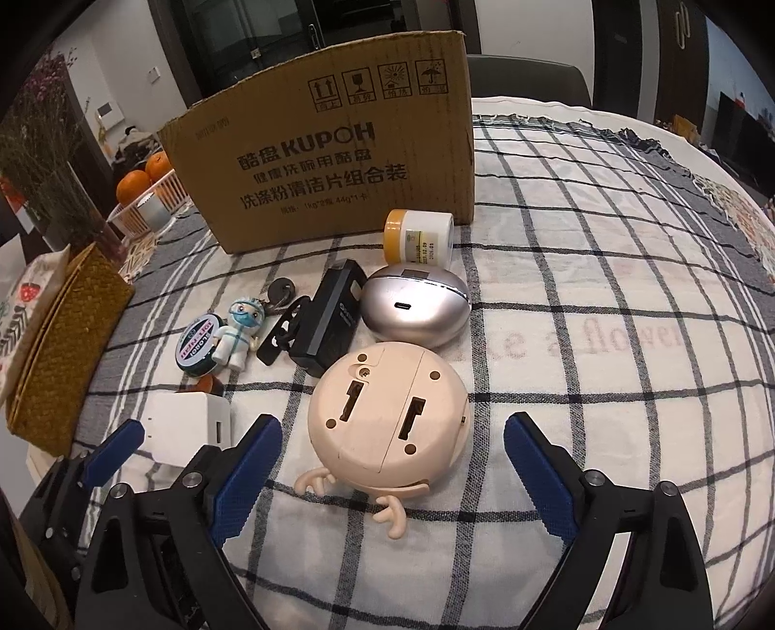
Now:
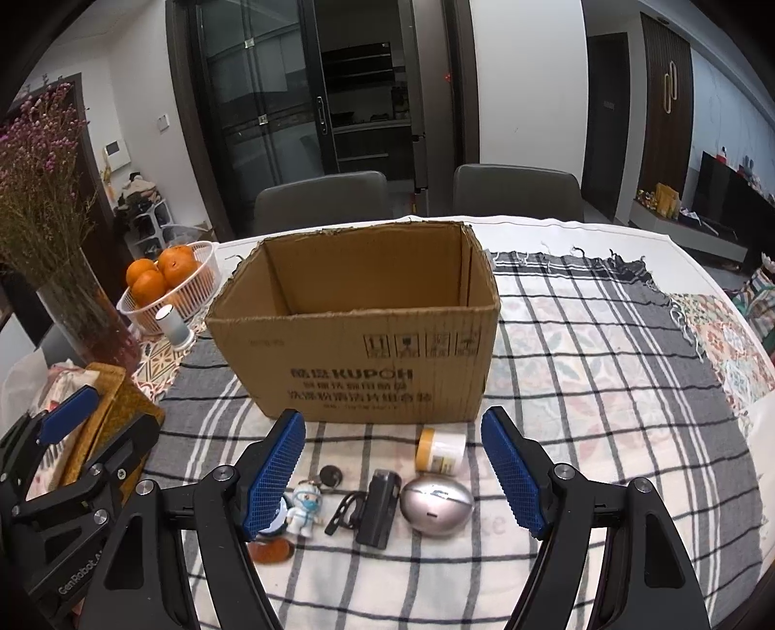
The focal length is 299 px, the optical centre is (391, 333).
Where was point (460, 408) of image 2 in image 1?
[447, 192]
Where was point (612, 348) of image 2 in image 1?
[633, 187]
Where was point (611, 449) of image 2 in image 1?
[653, 273]
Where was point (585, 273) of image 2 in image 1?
[594, 136]
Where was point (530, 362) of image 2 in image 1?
[536, 182]
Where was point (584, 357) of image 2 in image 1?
[601, 188]
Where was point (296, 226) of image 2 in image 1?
hidden
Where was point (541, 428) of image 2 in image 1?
[557, 236]
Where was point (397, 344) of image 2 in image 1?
[348, 86]
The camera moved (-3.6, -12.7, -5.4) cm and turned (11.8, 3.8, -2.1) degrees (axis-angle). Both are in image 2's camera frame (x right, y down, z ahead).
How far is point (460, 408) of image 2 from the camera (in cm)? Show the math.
Same point in image 1: (447, 192)
Lens distortion: too large to triangulate
Depth by eye ≈ 26.6 cm
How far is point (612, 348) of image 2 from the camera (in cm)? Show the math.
Same point in image 1: (633, 187)
Lens distortion: too large to triangulate
Depth by eye ≈ 33.0 cm
